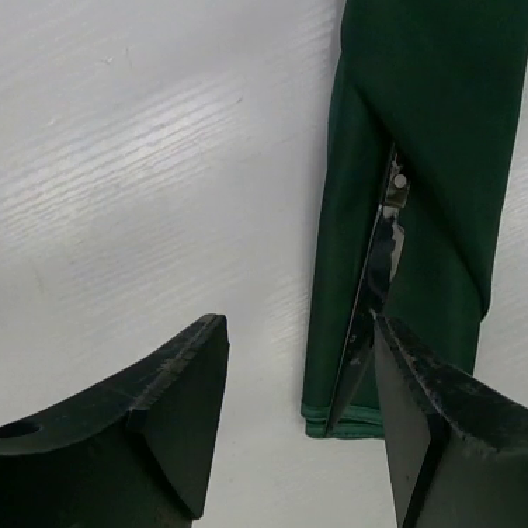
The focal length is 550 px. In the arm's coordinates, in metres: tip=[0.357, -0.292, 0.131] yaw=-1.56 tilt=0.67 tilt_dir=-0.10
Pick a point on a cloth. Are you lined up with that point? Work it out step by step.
Cloth: at (437, 20)
Spot straight below the gripper: (287, 247)
Error right in the image ~ 0.061 m
Error up in the image ~ 0.096 m
Image right, in the arm's axes = (cos(yaw), sin(yaw)) = (cos(-1.56), sin(-1.56)) = (0.011, -1.000)
Image up, in the arm's axes = (-sin(yaw), cos(yaw)) = (1.000, 0.011)
Move = error right * image right + error up * image up = 0.061 * (0.011, -1.000) + 0.096 * (1.000, 0.011) = (0.097, -0.060) m
Target = tip + move = (0.357, -0.292) + (0.097, -0.060) = (0.454, -0.352) m
Length of the move = sqrt(0.097**2 + (-0.060)**2) = 0.114 m
Lined up (within 0.02 m)? 0.114 >= 0.02, so no
